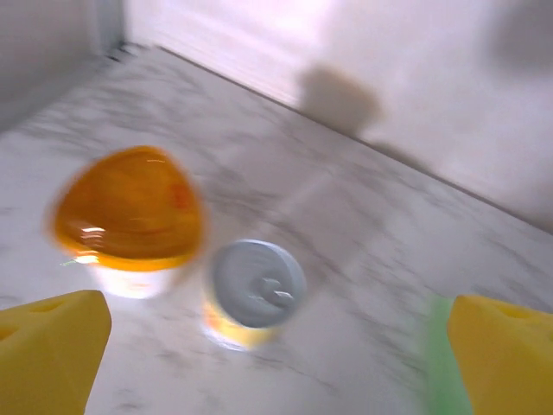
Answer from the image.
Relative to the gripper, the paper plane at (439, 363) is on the right.
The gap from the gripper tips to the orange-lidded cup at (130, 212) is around 16.5 centimeters.
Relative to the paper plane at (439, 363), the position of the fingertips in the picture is higher.
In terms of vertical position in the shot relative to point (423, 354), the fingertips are further up.
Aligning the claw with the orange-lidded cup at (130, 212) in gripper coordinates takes 10.0 centimeters left and 4.2 centimeters down.
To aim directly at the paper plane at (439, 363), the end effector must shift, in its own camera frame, down.
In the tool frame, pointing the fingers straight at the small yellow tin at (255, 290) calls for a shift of 1.9 centimeters left and 11.1 centimeters down.
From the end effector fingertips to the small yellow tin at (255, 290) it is 16.9 centimeters.
